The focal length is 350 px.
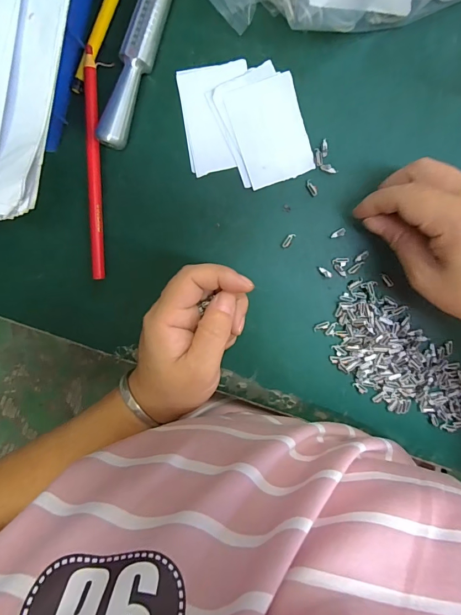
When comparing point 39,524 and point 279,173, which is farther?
point 279,173

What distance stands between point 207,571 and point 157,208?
22.4 centimetres

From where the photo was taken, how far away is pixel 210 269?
0.731ft

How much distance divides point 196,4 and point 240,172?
12.4 cm

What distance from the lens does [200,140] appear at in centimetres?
26.0

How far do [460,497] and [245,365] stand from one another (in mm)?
157

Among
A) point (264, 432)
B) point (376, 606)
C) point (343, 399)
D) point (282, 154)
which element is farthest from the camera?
point (343, 399)

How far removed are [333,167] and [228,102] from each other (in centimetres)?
9.3

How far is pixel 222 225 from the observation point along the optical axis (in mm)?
273

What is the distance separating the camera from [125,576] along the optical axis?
141mm

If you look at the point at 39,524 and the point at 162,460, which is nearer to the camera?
the point at 39,524

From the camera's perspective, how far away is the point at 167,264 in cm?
27.9

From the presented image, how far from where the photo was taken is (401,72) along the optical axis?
251mm

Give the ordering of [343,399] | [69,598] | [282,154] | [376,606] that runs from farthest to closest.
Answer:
[343,399] → [282,154] → [376,606] → [69,598]

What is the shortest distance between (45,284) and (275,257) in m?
0.188

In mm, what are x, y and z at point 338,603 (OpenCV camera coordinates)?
(45, 125, 164)

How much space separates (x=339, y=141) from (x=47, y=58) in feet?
0.652

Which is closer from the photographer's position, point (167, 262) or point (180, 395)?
point (180, 395)

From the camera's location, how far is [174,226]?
27.4 centimetres

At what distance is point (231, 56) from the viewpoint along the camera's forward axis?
0.250 metres

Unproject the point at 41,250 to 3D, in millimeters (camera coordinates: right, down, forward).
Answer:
(-152, -47, 275)

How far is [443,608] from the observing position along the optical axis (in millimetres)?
172

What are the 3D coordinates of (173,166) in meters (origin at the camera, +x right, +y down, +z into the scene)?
(-0.045, -0.110, 0.264)
